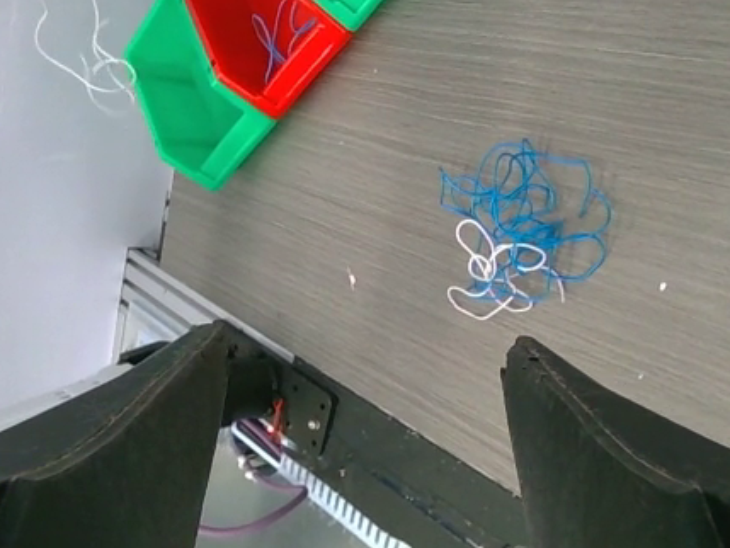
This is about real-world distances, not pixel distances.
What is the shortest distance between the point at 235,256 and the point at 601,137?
421mm

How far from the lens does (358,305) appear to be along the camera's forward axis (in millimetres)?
614

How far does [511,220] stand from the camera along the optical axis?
501mm

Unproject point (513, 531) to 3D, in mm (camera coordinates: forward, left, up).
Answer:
(514, -114, -199)

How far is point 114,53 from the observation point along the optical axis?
786 millimetres

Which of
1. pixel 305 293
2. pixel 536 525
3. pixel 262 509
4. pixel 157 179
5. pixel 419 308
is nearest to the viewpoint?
pixel 536 525

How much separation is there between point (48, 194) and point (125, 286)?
0.542 feet

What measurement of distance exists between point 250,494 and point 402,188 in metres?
0.39

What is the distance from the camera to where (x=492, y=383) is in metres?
0.52

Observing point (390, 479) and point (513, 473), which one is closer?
point (513, 473)

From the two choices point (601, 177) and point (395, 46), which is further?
point (395, 46)

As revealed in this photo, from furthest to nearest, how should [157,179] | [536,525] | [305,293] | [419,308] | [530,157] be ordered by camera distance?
1. [157,179]
2. [305,293]
3. [419,308]
4. [530,157]
5. [536,525]

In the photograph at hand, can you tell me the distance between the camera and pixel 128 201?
866mm

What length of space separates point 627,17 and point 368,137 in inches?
9.40

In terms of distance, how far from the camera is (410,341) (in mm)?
573

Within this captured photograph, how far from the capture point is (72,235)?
2.717 feet

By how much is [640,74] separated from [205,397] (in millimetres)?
399

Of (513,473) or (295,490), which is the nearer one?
(513,473)

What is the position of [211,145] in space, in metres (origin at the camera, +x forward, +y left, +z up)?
(0.721, 0.165, 0.139)

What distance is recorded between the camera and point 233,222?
733mm

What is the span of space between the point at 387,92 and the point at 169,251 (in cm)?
38.2

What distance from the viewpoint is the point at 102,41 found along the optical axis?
2.529ft

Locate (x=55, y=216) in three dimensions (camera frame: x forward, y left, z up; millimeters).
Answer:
(804, 373, 69)
